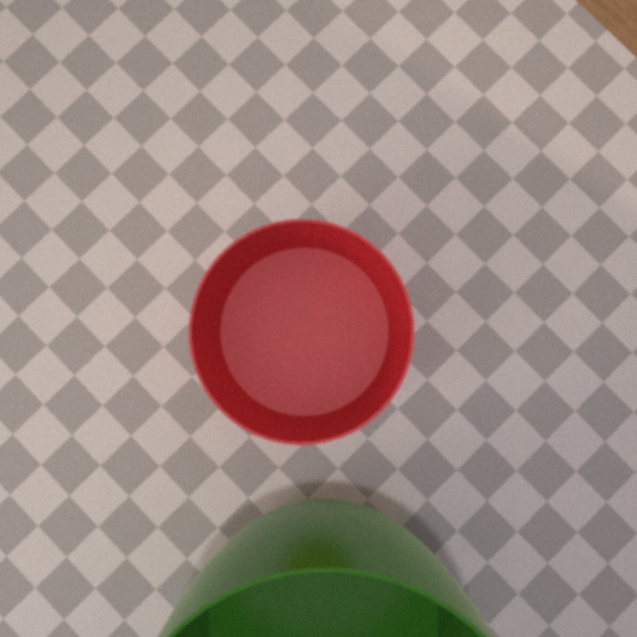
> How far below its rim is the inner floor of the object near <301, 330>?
5.6 cm
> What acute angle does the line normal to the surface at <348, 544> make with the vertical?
89°
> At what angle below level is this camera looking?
88°
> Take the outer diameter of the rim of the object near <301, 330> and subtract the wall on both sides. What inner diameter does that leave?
11.0 cm
